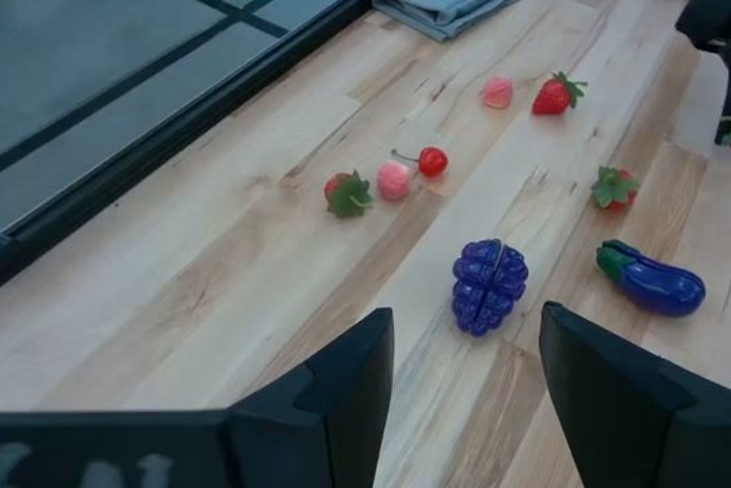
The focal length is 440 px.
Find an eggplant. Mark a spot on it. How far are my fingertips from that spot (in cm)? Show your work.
Where the fingertips would meet: pixel (464, 325), depth ≈ 11.0 cm
Eggplant: pixel (653, 277), depth ≈ 30.1 cm
Ahead = object depth − fingertip depth = 30.1 − 11.0 = 19.1 cm
Right of the fingertips ≈ 14.8 cm
Down from the fingertips ≈ 0.1 cm
Total distance = √(ahead² + right² + down²) = √(19.1² + 14.8² + 0.1²) = 24.2 cm
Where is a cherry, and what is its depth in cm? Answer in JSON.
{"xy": [431, 161], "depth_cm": 36.6}
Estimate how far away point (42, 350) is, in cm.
28.5
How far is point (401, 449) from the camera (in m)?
0.26
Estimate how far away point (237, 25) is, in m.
1.96
